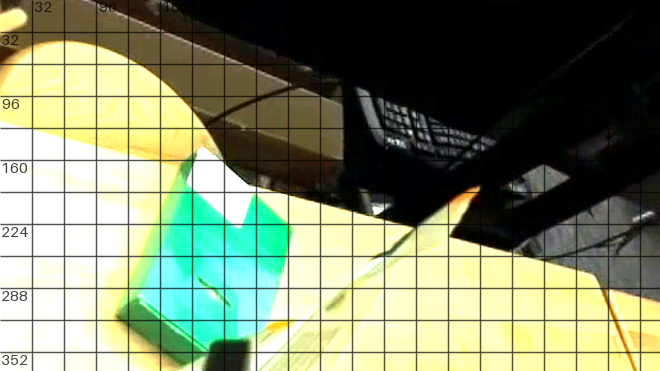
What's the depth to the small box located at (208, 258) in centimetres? 47.4 centimeters
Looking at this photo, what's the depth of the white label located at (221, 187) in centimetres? 51.4 centimeters
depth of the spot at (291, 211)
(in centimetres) 60.0 centimeters
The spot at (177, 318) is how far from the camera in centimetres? 43.5 centimeters
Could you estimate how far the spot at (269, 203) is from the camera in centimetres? 58.5 centimeters
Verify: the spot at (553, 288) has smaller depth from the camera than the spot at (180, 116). yes
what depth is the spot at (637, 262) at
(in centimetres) 382.0 centimeters
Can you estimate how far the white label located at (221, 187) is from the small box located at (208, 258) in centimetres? 5.6 centimeters
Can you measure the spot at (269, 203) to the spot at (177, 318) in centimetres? 16.4 centimeters
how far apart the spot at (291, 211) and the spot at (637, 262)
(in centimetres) 352.4 centimeters
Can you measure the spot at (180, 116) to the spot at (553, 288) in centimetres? 49.1 centimeters
